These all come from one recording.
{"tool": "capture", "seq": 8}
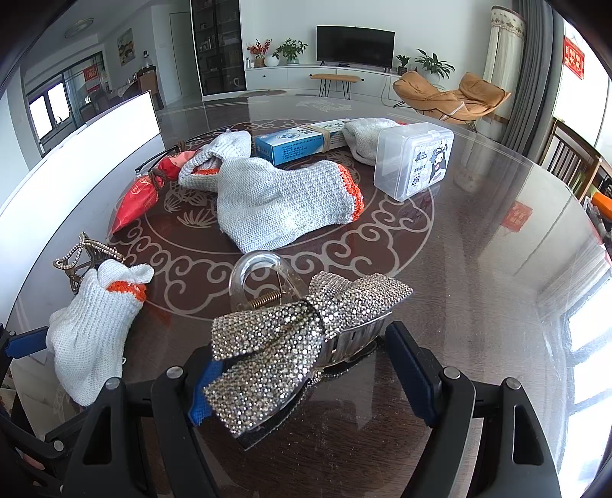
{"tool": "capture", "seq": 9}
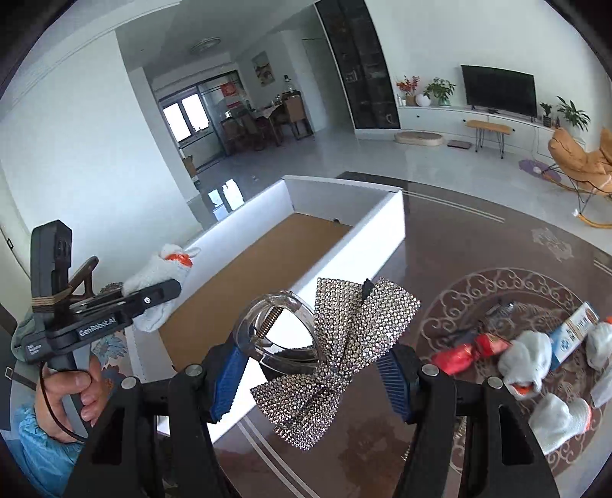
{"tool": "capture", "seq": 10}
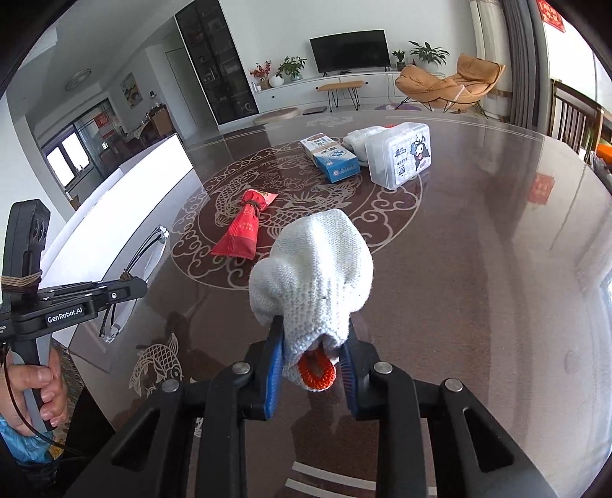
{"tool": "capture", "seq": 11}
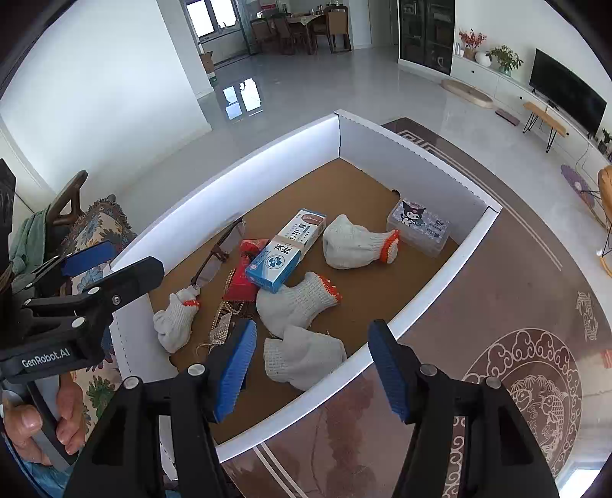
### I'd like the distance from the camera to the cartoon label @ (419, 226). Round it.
11 inches

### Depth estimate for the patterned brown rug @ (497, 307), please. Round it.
10 inches

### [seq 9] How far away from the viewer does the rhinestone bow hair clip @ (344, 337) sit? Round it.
4 inches

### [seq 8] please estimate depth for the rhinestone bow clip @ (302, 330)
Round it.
3 inches

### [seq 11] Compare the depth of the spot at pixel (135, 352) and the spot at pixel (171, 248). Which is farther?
the spot at pixel (171, 248)

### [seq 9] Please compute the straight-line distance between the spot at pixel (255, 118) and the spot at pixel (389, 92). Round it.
99 inches

